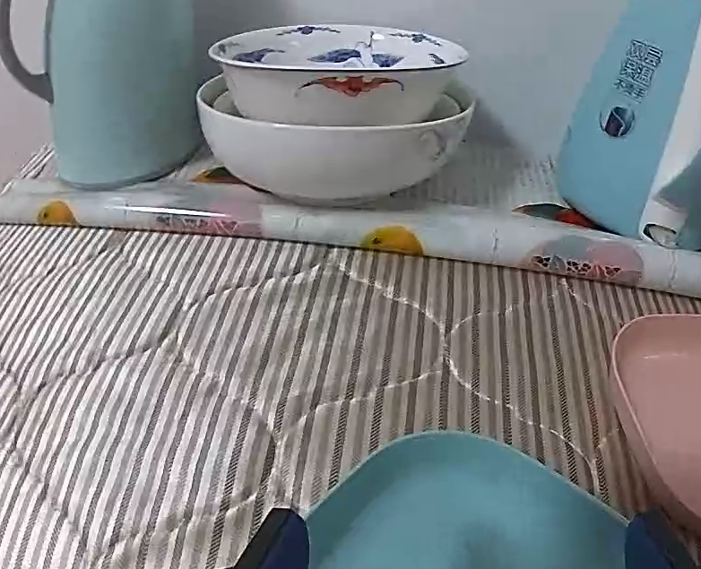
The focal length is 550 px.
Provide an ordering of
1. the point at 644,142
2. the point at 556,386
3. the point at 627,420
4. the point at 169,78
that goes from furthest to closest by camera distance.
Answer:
the point at 169,78 > the point at 644,142 > the point at 556,386 > the point at 627,420

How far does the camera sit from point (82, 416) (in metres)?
0.258

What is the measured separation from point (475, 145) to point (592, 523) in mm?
375

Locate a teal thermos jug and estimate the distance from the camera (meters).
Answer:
(112,31), 0.339 meters

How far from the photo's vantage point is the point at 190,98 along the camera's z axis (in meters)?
0.417

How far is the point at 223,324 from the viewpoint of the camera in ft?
1.002

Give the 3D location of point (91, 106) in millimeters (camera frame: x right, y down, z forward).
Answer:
(-198, -138, 368)

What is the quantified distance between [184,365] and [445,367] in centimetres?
14.0

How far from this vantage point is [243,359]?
0.942ft

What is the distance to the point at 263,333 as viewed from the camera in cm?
30.1

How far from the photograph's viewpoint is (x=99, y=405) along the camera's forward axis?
263 mm

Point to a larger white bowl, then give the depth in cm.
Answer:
(333, 156), 31.6 cm

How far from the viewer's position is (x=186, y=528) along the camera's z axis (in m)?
0.215

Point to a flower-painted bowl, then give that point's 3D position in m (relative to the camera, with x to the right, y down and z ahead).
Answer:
[338,71], at (-0.011, -0.121, 0.299)

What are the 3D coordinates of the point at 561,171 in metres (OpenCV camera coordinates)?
(0.161, -0.093, 0.406)

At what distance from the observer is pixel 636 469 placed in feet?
0.772

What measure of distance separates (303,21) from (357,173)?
0.212 meters

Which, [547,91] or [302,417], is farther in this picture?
[547,91]

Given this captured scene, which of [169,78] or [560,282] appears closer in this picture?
[560,282]

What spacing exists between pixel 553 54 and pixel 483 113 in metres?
0.086
